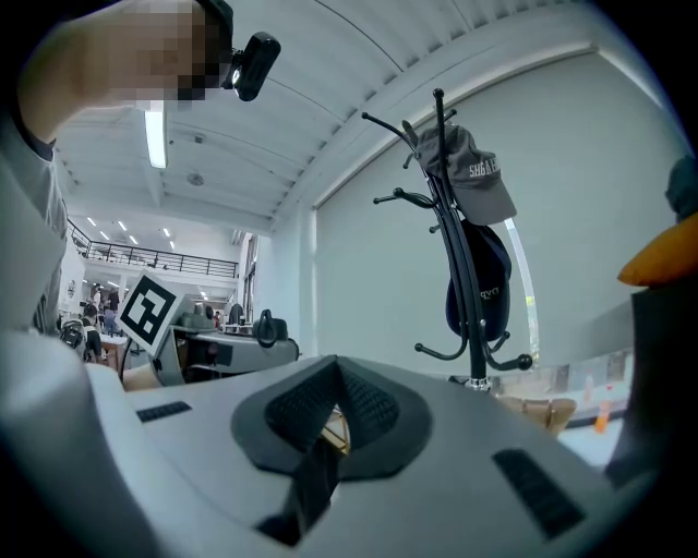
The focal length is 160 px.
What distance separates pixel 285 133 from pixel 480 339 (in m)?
2.14

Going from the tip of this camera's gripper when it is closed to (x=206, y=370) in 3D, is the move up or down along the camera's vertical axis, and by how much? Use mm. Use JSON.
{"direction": "down", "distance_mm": 39}

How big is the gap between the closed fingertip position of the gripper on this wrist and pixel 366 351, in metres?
1.25

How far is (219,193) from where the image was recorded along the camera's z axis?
1986 mm

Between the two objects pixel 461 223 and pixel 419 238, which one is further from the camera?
pixel 419 238

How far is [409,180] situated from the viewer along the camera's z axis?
1072 mm

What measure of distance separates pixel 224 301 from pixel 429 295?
6.03 m

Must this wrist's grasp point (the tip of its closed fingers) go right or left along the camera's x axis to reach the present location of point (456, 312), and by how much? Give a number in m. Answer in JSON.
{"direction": "right", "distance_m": 0.244}

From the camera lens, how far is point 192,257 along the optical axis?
4189 millimetres

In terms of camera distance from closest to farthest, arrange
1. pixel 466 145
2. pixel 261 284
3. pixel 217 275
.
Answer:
pixel 466 145 → pixel 261 284 → pixel 217 275

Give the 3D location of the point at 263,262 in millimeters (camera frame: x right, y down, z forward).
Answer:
(-1664, -332, 3202)

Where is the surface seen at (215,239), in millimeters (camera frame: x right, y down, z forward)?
(-4331, -1316, 4660)

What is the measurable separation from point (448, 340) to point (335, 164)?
1.88m

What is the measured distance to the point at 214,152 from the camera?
1.32 metres

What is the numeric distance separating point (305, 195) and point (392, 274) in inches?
64.68

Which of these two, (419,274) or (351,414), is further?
(419,274)

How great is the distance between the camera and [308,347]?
5.505 feet

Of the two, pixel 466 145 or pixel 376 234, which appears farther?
pixel 376 234

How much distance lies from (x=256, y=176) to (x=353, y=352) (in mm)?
2410

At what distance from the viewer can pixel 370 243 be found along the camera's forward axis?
1319mm

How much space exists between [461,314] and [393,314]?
0.84 m

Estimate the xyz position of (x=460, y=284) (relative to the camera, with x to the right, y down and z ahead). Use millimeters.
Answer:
(233, 14, 288)

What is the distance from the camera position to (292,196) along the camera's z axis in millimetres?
2163

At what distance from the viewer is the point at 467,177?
245mm

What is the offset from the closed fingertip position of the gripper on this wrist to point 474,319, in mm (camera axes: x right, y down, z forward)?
(246, 23, 143)

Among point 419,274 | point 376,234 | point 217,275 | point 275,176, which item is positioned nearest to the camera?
point 419,274

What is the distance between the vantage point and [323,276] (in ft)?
5.86
